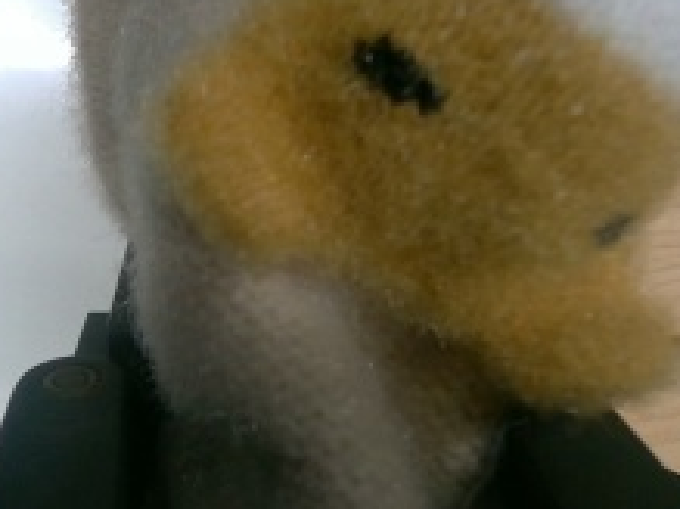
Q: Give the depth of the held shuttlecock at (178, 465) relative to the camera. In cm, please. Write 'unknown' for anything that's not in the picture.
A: unknown
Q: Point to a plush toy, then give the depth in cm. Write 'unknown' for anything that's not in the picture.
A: (426, 181), 6.1 centimetres
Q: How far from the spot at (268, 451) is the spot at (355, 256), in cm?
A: That's roughly 2.0 centimetres.
